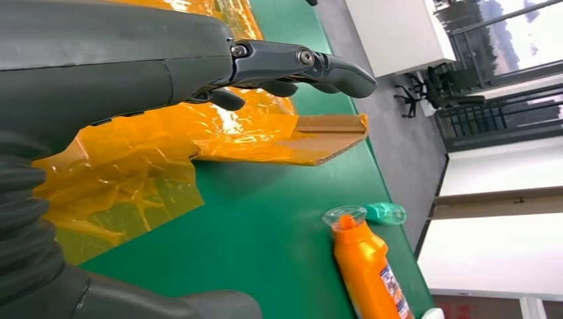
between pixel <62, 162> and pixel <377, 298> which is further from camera pixel <377, 298>
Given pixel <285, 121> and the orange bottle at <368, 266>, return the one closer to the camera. pixel <285, 121>
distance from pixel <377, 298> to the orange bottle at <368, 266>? around 6.1 cm
